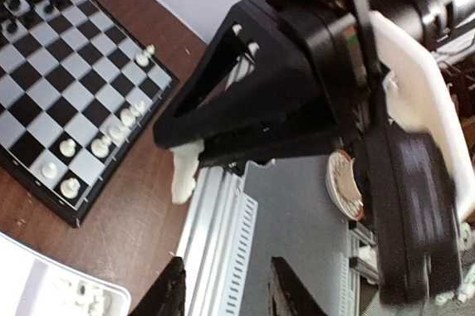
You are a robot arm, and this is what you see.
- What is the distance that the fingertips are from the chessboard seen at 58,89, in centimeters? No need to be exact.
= 30
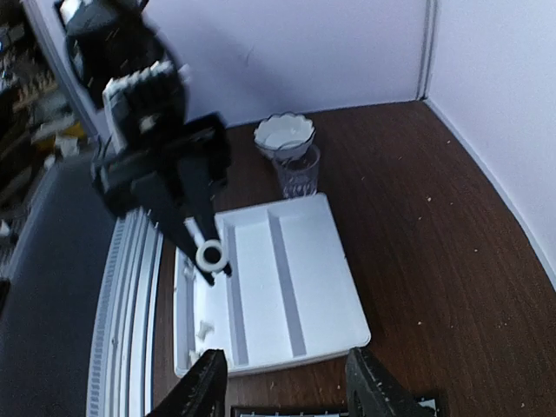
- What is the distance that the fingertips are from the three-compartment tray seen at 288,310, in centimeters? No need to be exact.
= 35
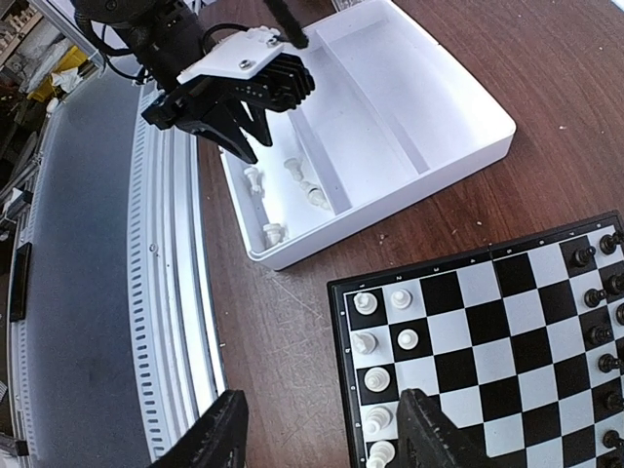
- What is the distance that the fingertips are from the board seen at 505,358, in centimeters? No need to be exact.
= 19
